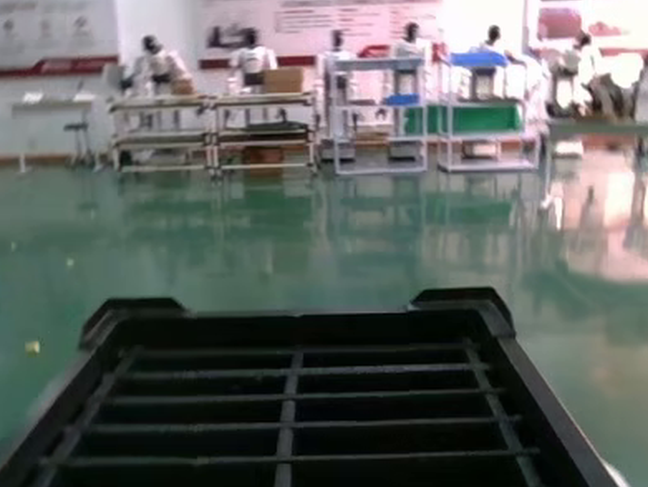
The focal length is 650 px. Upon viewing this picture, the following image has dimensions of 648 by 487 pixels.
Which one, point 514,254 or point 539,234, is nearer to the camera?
point 514,254

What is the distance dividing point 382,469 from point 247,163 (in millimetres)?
6081

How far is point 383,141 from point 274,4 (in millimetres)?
1974

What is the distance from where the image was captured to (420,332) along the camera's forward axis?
0.535 meters

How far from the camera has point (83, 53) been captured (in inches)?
269.75

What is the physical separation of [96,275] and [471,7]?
501.3 cm

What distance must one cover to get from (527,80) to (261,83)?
2.529m

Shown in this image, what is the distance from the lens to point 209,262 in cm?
374.3

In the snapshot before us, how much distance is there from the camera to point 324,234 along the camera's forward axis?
4294mm

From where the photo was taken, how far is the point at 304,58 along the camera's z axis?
22.822 ft

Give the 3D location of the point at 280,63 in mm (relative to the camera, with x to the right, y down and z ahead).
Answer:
(-458, -1886, 6955)

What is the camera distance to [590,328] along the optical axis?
2.836 metres

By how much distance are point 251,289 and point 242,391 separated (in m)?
2.845

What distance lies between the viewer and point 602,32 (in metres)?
6.748

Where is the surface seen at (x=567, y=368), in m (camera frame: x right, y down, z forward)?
(0.937, 0.483, 2.495)

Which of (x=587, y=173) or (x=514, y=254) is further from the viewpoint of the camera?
(x=587, y=173)

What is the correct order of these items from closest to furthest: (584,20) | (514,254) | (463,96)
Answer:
(514,254)
(463,96)
(584,20)

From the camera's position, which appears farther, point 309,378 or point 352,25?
point 352,25

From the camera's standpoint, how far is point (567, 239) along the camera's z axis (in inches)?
163.18

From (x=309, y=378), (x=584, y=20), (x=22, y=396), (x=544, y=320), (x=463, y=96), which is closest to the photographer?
(x=309, y=378)

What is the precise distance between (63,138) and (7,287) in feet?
13.000

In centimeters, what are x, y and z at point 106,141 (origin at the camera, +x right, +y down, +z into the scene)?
(-231.7, -108.2, 693.6)

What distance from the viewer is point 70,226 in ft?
15.129
